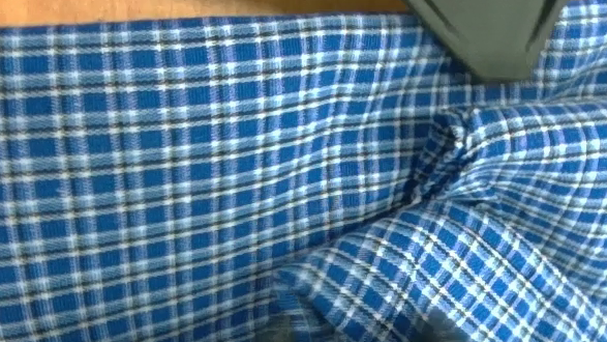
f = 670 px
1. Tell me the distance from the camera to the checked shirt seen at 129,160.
Around 12.9 cm
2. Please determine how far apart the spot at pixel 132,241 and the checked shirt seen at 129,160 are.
Around 1.6 cm
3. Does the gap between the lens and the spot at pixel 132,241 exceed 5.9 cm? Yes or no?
Yes
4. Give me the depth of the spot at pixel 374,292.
Around 13.6 cm
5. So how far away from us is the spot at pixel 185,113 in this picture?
Around 13.0 cm
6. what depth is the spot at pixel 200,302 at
Around 14.1 cm
